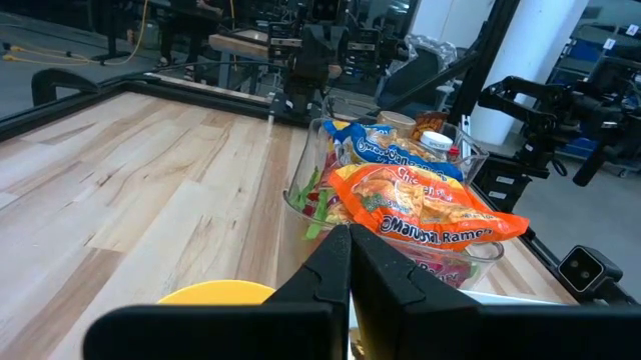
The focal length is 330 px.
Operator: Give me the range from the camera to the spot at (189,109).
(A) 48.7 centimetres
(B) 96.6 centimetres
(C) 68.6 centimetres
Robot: C
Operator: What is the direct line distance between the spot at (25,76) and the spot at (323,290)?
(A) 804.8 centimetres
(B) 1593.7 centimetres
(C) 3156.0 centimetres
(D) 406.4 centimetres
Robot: D
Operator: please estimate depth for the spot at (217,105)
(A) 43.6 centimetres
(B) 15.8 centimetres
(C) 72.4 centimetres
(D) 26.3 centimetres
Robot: C
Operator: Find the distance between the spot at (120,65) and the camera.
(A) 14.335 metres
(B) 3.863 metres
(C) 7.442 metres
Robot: B
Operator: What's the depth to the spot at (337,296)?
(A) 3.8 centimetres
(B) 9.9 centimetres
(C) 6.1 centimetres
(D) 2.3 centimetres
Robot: C
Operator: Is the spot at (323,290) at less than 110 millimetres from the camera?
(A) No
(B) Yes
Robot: B
